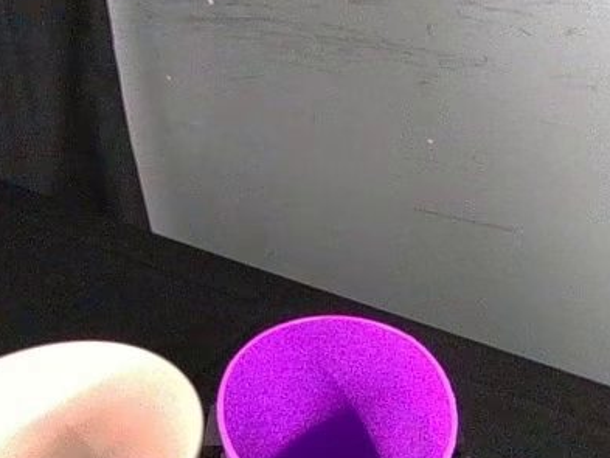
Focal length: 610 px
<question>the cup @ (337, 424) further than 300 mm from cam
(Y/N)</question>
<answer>N</answer>
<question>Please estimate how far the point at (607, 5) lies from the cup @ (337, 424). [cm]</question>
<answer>about 55.6 cm</answer>
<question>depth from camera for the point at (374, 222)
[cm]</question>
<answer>about 80.0 cm</answer>
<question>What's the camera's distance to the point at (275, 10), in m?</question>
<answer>about 0.752 m</answer>
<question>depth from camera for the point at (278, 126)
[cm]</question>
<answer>about 81.7 cm</answer>
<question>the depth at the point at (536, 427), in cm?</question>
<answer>about 37.3 cm</answer>
